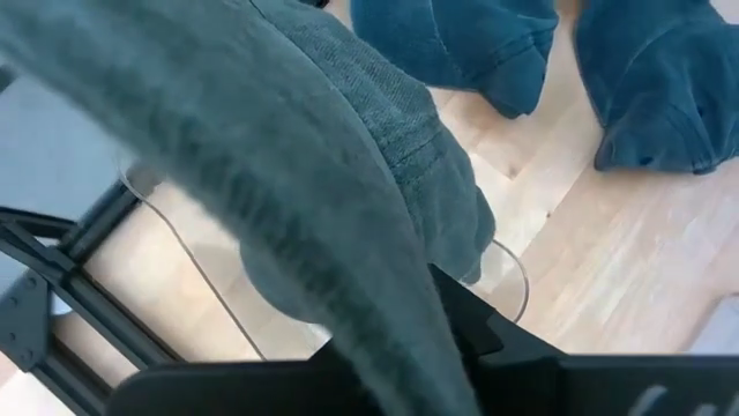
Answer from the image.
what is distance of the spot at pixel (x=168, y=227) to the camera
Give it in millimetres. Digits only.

340

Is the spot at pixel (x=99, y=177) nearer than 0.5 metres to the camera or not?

Yes

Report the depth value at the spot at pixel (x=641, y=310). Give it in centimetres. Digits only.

33.3

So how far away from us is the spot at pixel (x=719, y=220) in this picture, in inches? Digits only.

13.7

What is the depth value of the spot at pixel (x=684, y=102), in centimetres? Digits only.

29.7

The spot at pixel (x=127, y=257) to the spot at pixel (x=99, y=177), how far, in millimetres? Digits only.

78

